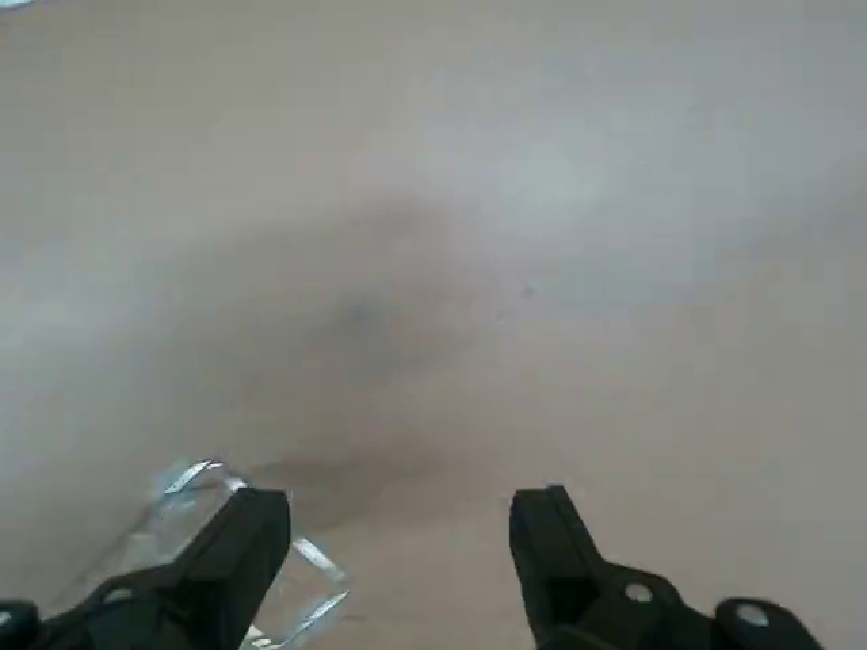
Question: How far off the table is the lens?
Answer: ~46.8 centimetres

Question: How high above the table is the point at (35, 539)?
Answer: ~0.0 centimetres

